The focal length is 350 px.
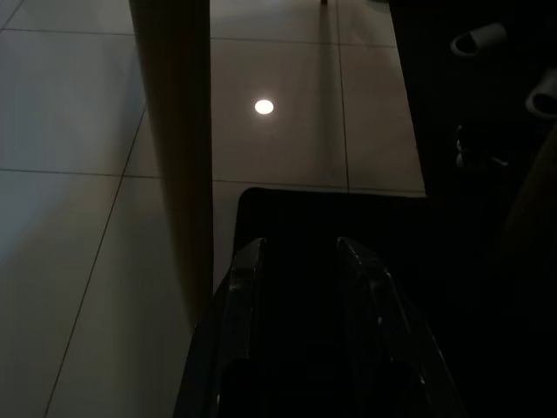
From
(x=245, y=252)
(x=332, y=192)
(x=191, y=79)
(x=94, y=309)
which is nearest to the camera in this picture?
(x=245, y=252)

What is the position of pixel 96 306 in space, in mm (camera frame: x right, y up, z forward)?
(-391, -209, 749)

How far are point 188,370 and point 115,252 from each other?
0.827 metres

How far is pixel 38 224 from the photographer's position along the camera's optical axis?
2.764ft

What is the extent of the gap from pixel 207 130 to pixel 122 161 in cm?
71.1

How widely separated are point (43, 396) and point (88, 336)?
0.121m

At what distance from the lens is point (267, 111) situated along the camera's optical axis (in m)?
1.047

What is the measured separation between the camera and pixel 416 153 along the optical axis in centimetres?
95.6

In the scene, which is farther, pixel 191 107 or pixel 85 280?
pixel 85 280

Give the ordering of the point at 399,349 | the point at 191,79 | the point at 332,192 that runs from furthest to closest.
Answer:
the point at 332,192 → the point at 191,79 → the point at 399,349

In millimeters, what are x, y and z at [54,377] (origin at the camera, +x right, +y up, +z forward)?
(-437, -329, 680)

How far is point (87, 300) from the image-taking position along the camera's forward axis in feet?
2.474

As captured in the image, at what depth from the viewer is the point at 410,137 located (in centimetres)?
98.6

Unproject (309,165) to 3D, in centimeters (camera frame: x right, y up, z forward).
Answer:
(8.0, 11.3, 94.3)

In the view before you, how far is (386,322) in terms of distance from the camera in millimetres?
73

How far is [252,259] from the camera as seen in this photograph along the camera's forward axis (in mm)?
93

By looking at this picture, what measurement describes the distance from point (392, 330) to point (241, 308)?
3.2cm

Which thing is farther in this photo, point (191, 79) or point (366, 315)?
point (191, 79)

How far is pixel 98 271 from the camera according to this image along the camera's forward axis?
2.578ft

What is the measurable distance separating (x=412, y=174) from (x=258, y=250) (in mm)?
905

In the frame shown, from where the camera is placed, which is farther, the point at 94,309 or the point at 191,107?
the point at 94,309

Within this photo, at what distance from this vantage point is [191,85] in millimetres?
272
